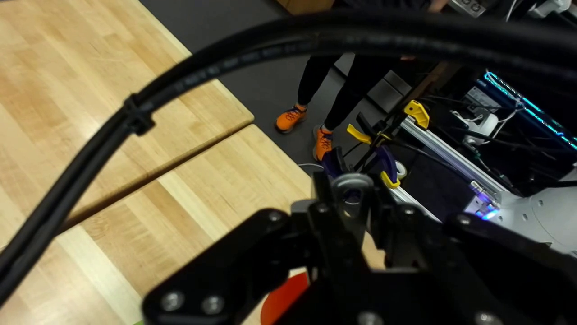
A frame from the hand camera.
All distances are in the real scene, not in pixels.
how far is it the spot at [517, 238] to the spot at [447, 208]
68.7 centimeters
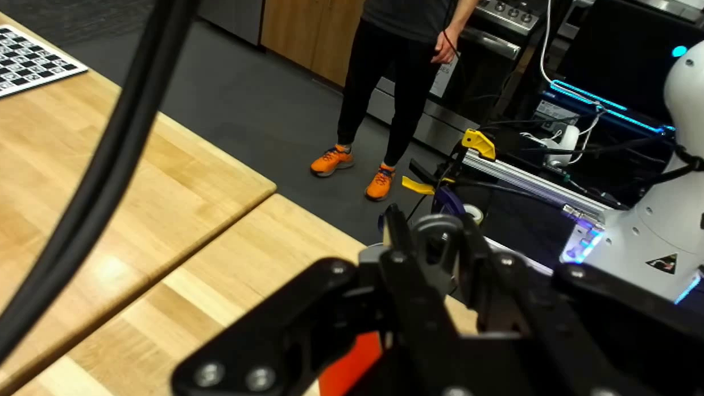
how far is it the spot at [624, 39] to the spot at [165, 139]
99.1 centimeters
